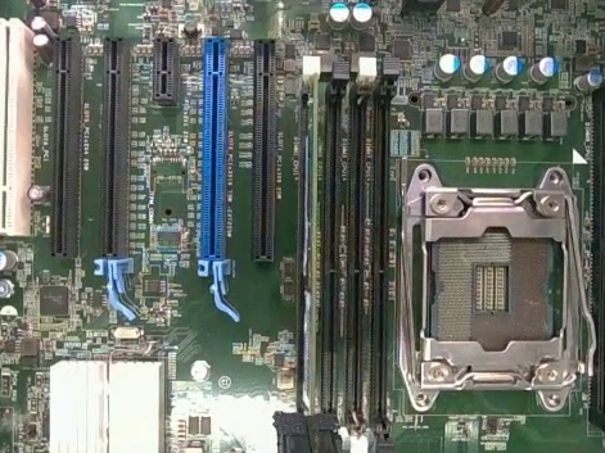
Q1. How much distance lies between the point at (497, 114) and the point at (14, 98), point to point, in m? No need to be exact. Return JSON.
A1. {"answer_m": 0.20}

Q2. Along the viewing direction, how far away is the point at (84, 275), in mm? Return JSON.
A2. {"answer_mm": 207}

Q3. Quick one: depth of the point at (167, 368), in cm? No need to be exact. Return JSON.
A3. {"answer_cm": 21}

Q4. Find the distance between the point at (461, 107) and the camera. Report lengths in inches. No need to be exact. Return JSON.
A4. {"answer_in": 9}

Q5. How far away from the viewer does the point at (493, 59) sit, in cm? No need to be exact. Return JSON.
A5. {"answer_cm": 22}

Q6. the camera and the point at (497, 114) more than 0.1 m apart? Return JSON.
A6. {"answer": true}

